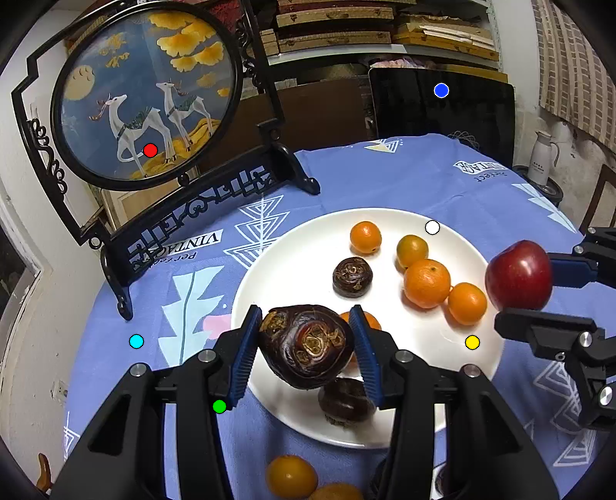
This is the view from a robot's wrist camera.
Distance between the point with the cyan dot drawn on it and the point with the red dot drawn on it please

~27.0cm

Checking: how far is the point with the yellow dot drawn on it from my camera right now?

~16.0cm

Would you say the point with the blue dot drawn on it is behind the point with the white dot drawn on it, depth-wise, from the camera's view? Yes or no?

Yes

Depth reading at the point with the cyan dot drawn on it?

~24.1cm

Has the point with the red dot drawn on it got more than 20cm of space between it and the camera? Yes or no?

Yes

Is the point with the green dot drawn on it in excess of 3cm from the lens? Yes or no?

Yes

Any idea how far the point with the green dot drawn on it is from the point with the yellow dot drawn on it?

~20.5cm

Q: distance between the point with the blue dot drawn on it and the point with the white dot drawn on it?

~104.9cm

